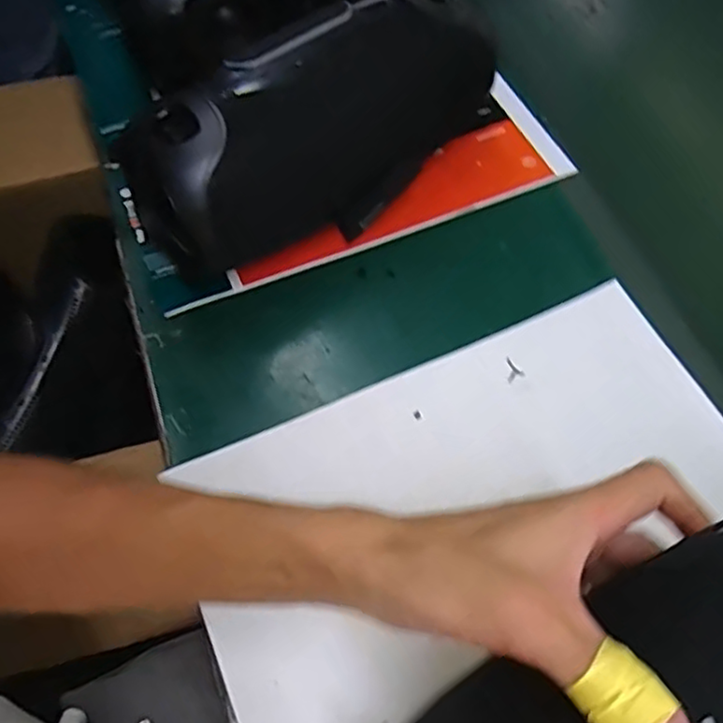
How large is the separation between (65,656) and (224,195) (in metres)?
0.483

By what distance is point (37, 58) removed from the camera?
1270mm

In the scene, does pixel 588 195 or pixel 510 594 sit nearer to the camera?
pixel 510 594

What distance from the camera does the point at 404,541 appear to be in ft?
0.871

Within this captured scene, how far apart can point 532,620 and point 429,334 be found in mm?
293

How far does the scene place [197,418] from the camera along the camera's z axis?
47.7cm

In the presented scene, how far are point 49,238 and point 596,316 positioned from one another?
68.8 cm

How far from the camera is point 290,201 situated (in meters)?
0.494

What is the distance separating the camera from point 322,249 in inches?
21.05

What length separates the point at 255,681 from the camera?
38.7cm

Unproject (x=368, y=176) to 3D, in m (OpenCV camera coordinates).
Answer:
(0.005, -0.141, 0.510)

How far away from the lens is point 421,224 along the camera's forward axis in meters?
0.552

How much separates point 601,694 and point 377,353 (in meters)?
0.311

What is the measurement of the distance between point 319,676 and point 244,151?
333 millimetres

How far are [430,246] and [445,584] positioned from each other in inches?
13.63

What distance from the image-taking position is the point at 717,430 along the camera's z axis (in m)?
0.454

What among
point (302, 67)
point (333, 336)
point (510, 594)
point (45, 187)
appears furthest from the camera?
point (45, 187)

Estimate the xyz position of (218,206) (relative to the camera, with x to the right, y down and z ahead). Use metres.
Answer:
(-0.099, -0.107, 0.469)

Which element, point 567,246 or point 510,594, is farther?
point 567,246

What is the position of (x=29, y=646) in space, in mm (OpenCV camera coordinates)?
(-313, 270, 632)

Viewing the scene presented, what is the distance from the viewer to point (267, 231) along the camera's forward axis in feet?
1.652

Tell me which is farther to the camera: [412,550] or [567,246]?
[567,246]

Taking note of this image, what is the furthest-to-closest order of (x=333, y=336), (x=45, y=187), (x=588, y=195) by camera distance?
(x=45, y=187) > (x=588, y=195) > (x=333, y=336)
